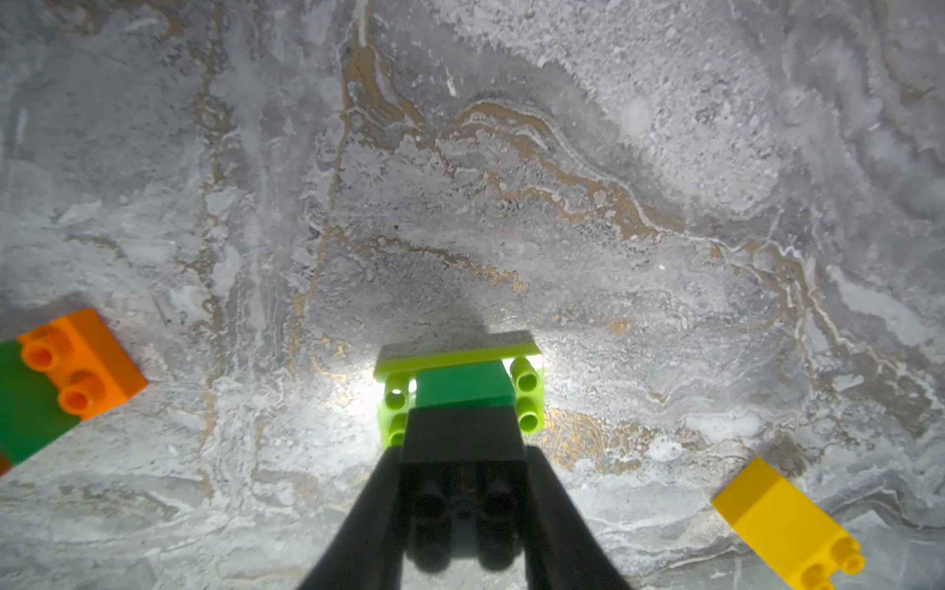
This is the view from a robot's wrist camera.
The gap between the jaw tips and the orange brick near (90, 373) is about 4.9 inches.
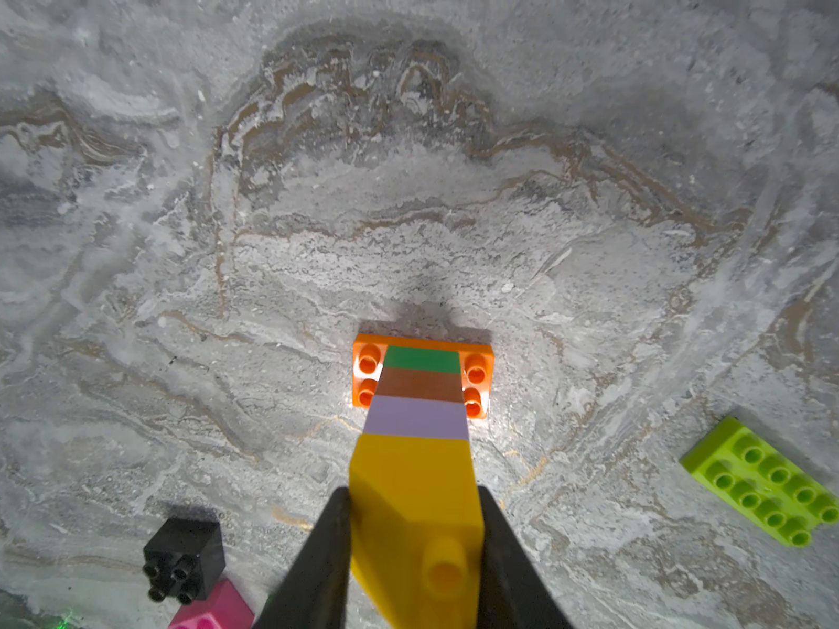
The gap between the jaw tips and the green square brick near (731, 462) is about 6.4 inches.
